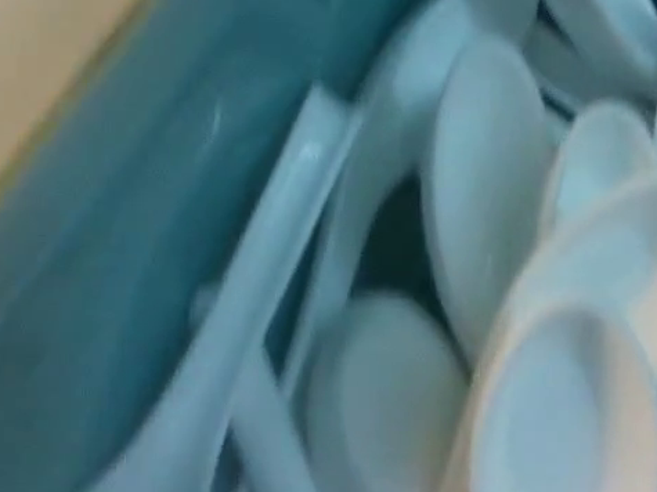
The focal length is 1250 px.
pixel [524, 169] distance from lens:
10.9 inches
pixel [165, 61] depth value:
9.3 inches
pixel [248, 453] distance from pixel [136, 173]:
2.9 inches
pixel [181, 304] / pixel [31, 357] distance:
2.1 inches
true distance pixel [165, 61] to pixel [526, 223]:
3.4 inches
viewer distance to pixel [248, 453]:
11.0 inches
